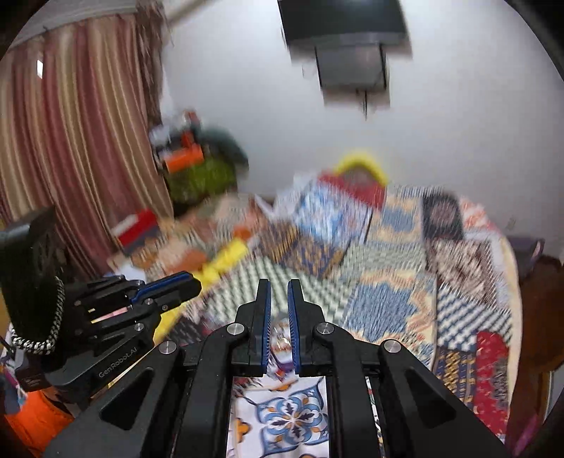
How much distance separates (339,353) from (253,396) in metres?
0.265

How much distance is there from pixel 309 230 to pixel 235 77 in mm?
1432

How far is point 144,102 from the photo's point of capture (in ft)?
4.716

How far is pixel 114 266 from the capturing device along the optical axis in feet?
3.345

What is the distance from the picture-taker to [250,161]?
1.706 metres

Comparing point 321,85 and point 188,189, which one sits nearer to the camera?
point 321,85

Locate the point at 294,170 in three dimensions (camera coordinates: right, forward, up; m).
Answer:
(0.146, 1.571, 0.465)

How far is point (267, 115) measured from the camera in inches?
55.18

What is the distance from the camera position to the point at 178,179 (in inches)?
60.66

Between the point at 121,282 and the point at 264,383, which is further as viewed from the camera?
the point at 264,383

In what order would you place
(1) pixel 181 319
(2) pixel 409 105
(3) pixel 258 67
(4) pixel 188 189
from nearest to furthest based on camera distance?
1. (1) pixel 181 319
2. (2) pixel 409 105
3. (3) pixel 258 67
4. (4) pixel 188 189

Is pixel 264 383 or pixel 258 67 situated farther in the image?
pixel 258 67

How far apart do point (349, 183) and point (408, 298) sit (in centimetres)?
50.7

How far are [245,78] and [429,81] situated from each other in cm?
123.7

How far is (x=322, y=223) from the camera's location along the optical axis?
0.593 meters

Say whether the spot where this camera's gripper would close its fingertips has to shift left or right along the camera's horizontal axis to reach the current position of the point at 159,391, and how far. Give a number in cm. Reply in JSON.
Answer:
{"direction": "left", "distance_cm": 3.4}

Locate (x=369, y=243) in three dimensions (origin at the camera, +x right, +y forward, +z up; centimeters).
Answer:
(25.6, 54.7, -2.9)

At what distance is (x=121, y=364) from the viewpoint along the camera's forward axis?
0.081 metres

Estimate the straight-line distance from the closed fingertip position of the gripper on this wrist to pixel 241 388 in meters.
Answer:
0.241

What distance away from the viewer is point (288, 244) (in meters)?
0.548

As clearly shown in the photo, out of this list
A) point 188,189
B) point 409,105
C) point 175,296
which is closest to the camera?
point 175,296

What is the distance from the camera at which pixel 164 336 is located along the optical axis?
1.316ft

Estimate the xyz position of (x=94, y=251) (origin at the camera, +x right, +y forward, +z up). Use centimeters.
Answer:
(-139.8, 125.5, -13.7)

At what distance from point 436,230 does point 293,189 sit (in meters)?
0.487

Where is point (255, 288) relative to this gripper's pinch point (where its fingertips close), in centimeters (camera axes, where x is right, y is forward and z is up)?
(-4.0, 30.8, -7.7)

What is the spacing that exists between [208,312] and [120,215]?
1.568m

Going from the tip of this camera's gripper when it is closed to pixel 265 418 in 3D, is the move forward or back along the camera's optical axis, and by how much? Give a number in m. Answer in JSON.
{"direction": "forward", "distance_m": 0.068}
